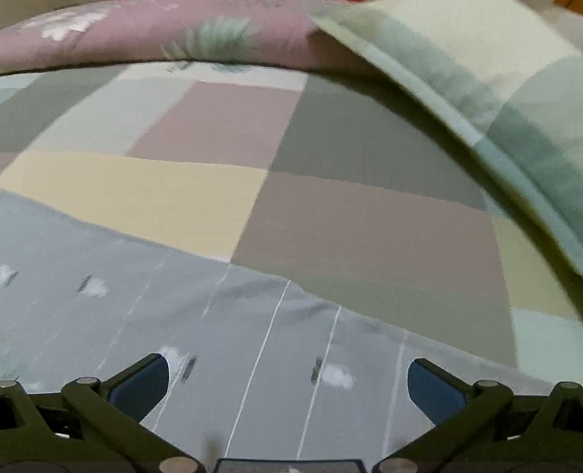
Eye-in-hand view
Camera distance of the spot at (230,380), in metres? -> The spot at (230,380) appears at a camera distance of 0.22 metres.
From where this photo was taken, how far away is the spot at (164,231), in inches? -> The range from the camera to the spot at (164,231) is 12 inches.
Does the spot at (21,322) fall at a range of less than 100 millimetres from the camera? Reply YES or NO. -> NO
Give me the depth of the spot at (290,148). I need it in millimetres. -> The estimated depth of the spot at (290,148) from the camera is 421 millimetres.
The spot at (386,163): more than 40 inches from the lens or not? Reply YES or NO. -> NO
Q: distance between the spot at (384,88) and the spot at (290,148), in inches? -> The estimated distance from the spot at (290,148) to the spot at (384,88) is 11 inches.
